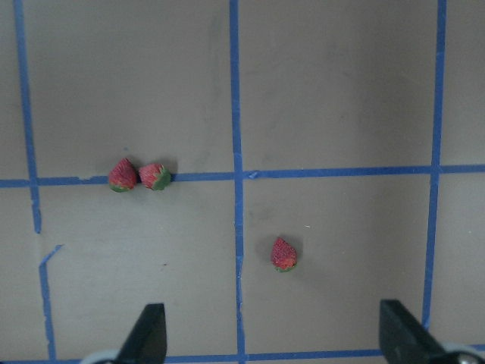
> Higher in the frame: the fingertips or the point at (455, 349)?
The fingertips
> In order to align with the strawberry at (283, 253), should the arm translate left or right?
Right
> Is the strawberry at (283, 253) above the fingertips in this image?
Yes
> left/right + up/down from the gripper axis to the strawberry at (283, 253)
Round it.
Right 0.03 metres, down 0.05 metres
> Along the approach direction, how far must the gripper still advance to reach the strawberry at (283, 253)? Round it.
0.24 metres
